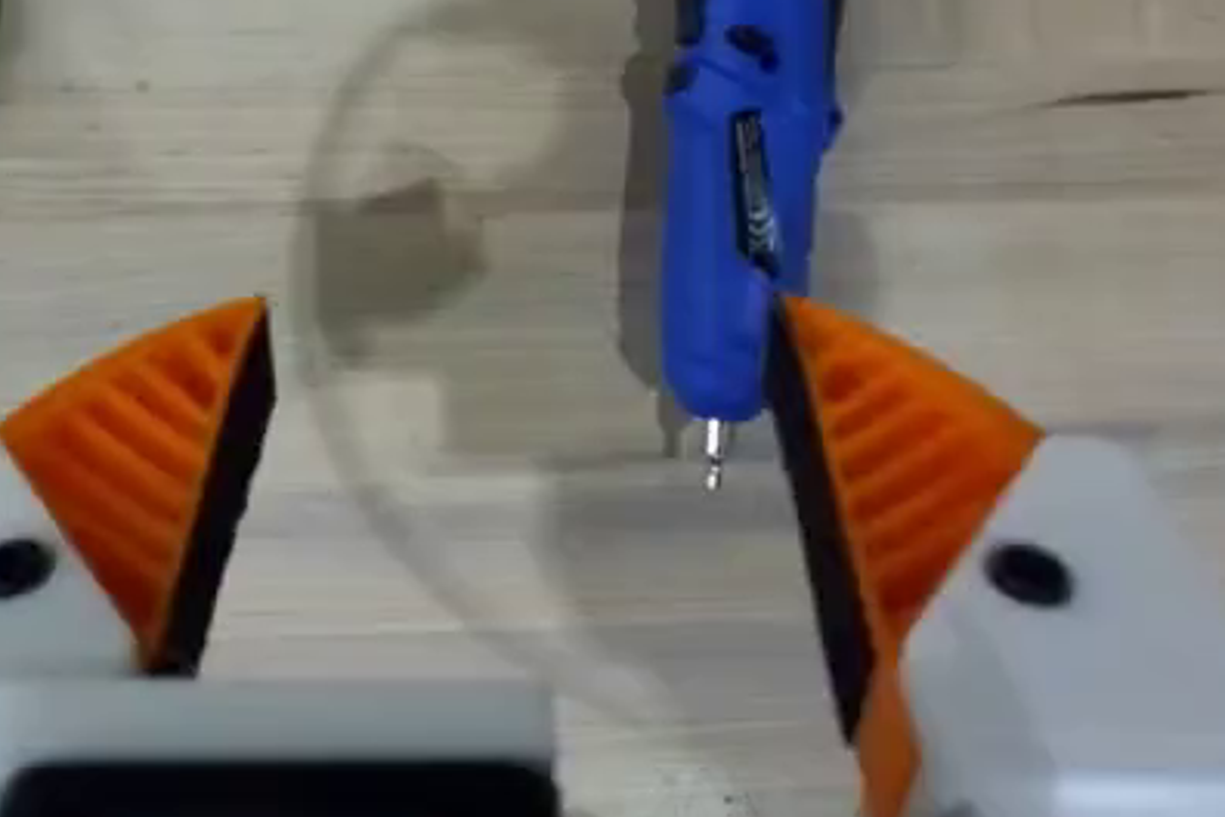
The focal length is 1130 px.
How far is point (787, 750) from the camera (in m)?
0.402
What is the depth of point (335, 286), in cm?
37.5
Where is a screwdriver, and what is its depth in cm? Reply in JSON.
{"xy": [753, 97], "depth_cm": 33.2}
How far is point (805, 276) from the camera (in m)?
0.346
